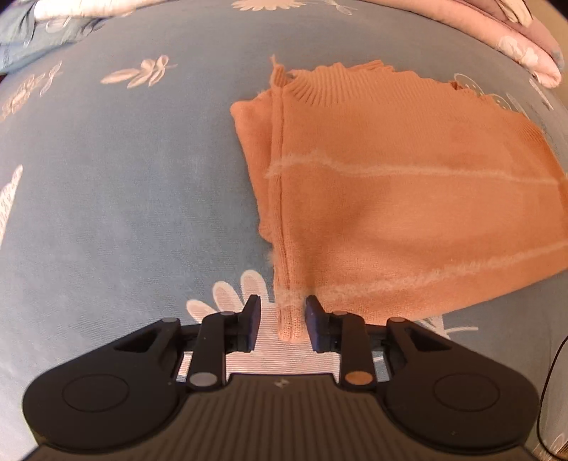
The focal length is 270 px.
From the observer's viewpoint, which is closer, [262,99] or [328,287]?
[328,287]

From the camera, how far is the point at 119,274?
0.637 feet

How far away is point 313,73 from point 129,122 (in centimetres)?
21.9

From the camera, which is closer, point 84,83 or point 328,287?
point 328,287

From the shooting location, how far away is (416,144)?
8.59 inches

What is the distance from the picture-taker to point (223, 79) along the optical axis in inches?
10.84

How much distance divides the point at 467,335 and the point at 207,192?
0.861 feet

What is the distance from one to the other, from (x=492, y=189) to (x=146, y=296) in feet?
1.14

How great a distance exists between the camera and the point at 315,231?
182 mm

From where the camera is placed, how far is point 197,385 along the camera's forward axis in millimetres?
59

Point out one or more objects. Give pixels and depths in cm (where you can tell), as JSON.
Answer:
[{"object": "orange knit sweater", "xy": [391, 195], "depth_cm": 20.3}, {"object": "blue flowered bedsheet", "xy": [124, 195], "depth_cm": 21.9}, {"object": "black cable", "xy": [543, 394]}]

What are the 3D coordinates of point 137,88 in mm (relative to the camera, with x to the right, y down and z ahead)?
(-190, -201, 274)

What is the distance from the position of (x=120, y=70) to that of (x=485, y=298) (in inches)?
21.67

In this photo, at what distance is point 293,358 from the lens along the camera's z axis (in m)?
0.18

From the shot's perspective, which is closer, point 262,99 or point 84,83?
point 262,99

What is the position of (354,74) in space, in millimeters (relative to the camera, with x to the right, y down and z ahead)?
(84, -189, 254)

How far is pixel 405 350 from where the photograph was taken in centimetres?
7.2

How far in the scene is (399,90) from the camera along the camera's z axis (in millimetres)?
248
